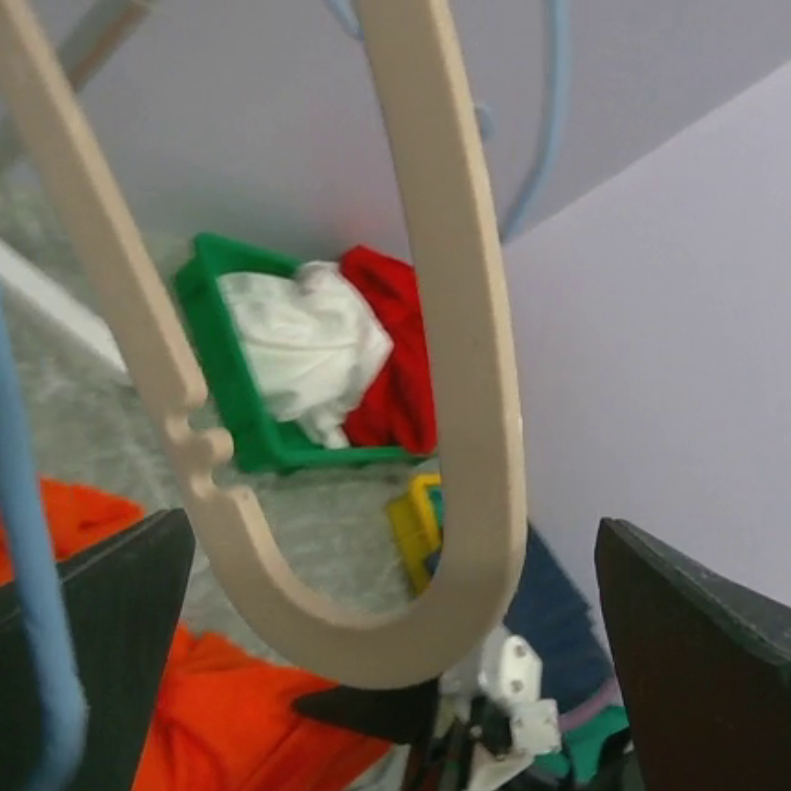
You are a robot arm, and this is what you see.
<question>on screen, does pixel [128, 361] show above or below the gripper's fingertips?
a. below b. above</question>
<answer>b. above</answer>
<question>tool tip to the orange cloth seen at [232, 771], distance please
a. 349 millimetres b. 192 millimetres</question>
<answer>a. 349 millimetres</answer>
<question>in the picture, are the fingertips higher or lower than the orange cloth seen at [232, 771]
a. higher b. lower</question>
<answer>a. higher</answer>
